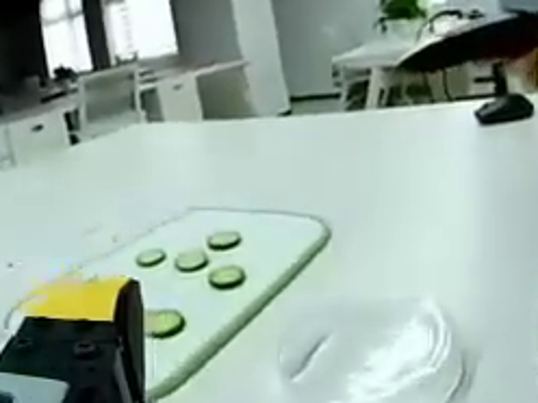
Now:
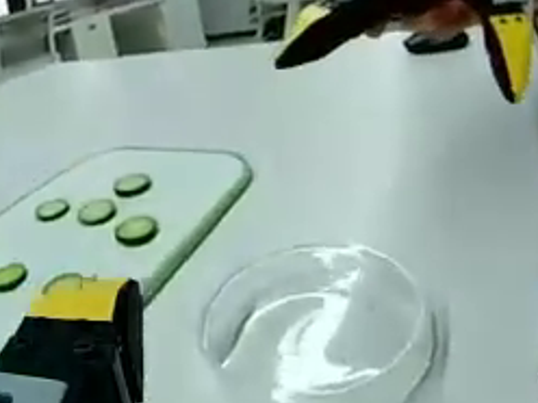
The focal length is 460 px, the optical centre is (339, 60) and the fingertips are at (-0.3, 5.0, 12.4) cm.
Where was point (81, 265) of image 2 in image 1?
[175, 304]
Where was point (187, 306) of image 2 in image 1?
[266, 341]
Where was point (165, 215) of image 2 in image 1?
[253, 266]
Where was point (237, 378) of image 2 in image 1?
[304, 400]
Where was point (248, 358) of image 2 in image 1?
[315, 385]
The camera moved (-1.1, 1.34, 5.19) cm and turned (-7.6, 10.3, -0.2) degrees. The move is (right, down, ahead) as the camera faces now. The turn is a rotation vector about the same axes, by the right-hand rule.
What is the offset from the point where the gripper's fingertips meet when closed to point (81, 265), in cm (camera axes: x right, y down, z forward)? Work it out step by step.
Match in image 1: (175, 304)
Lens distortion: too large to triangulate
Depth ≈ 23.8 cm
Right of the camera ≈ -16.4 cm
Down from the camera ≈ 13.1 cm
From the fingertips = (right, down, depth) - fingertips = (-16.4, 13.1, 23.8) - (-0.3, 5.0, 12.4) = (-16.1, 8.1, 11.4) cm
Is that point where the fingertips would close? no
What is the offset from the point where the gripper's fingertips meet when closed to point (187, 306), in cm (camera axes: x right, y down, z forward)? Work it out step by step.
Match in image 1: (266, 341)
Lens distortion: too large to triangulate
Depth ≈ 21.2 cm
Right of the camera ≈ -8.1 cm
Down from the camera ≈ 13.2 cm
From the fingertips = (right, down, depth) - fingertips = (-8.1, 13.2, 21.2) - (-0.3, 5.0, 12.4) = (-7.8, 8.2, 8.8) cm
Is that point where the fingertips would close? no
